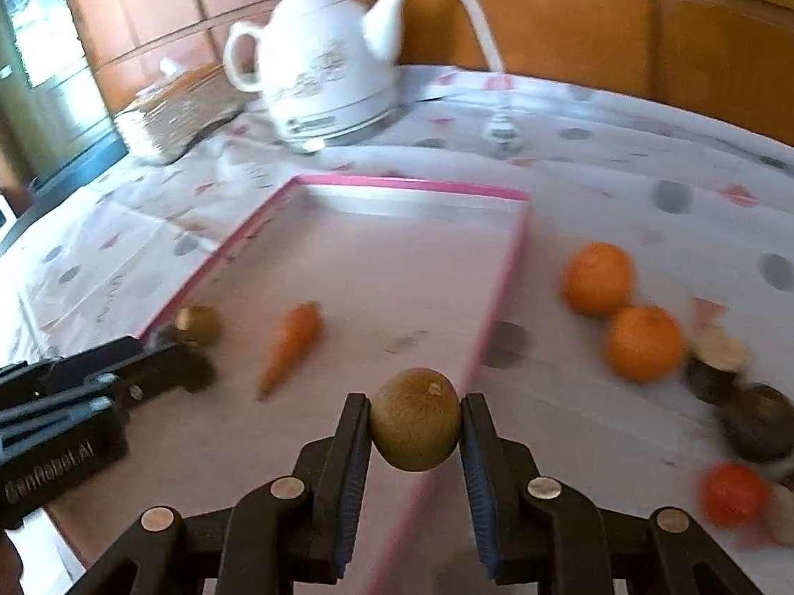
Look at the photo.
Suppose the red tomato at [733, 495] and the tan round fruit at [417, 416] trade spots. Would the red tomato at [733, 495] then be the one farther right in the image?
[a] no
[b] yes
-> a
On a slide of this picture viewed from its reverse side, which way from the tan round fruit at [417, 416] is the red tomato at [733, 495], left or right?
[a] right
[b] left
-> b
If the patterned cloth at [730, 239] were shoved to the left across the picture, would it head toward the edge or the middle?
[a] the middle
[b] the edge
-> a
